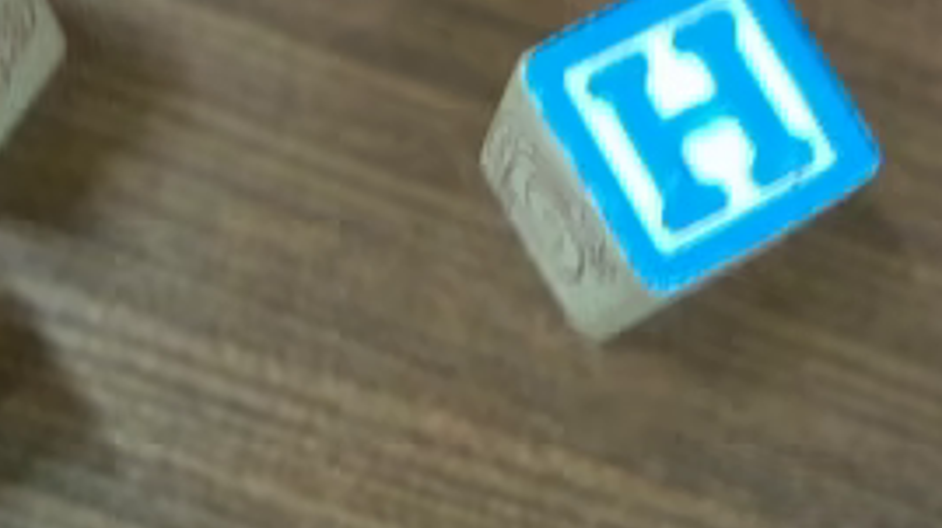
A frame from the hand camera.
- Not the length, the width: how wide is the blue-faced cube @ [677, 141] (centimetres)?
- 3.9 centimetres
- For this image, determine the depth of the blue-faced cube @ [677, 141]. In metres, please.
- 0.122 metres
